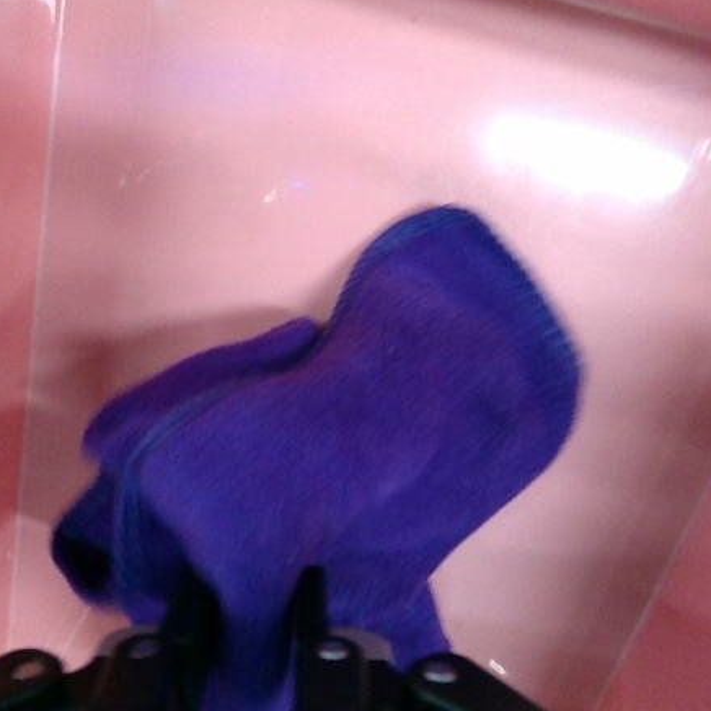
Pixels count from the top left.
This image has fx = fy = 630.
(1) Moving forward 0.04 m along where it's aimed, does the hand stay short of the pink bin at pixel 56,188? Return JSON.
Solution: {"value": false}
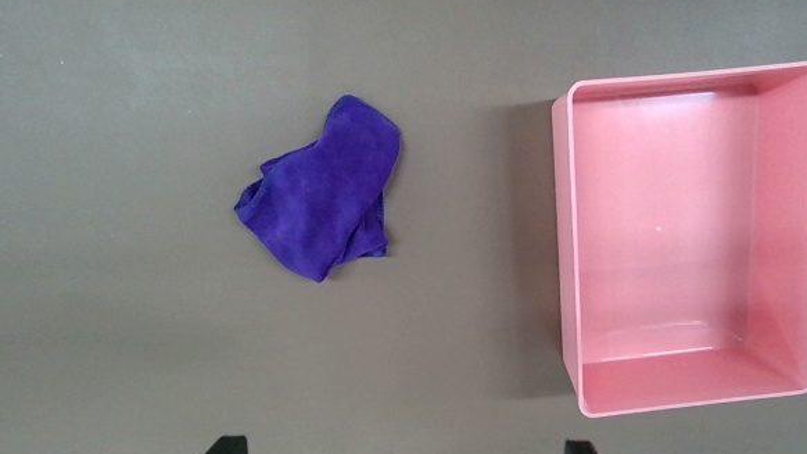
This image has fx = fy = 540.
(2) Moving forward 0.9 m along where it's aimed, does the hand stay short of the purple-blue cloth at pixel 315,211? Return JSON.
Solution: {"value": false}
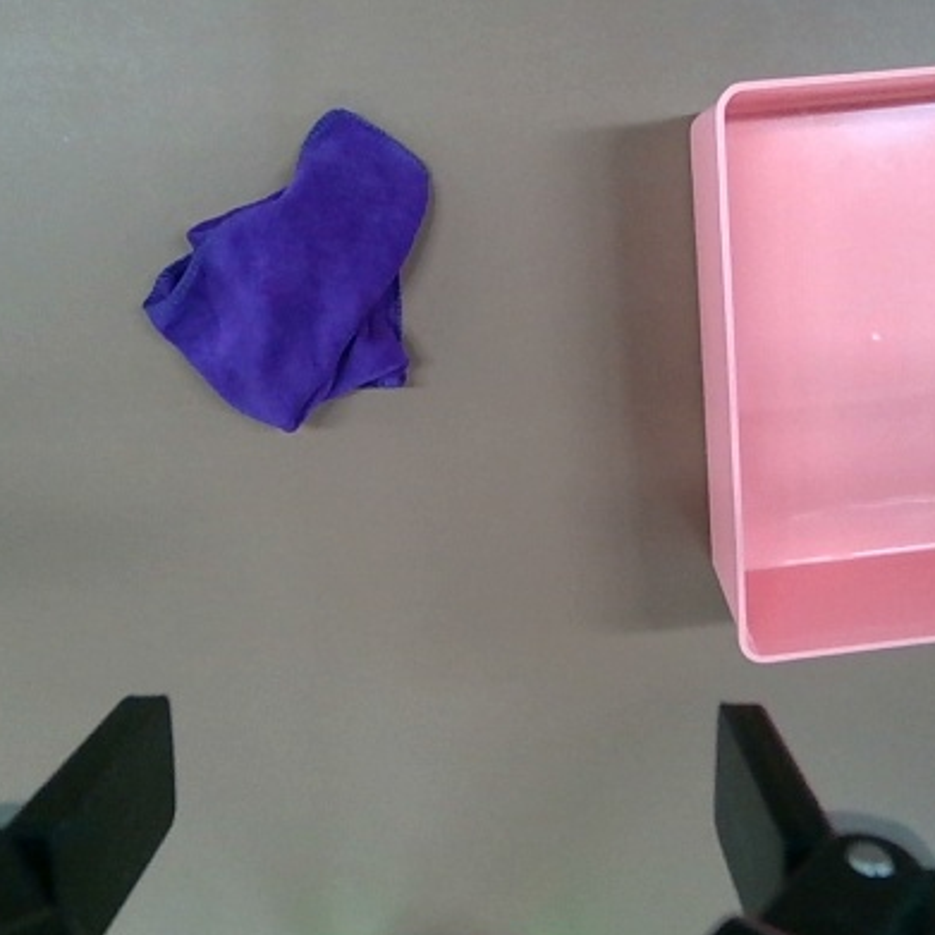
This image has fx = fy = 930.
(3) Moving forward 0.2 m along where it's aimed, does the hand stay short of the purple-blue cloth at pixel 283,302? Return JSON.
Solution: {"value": true}
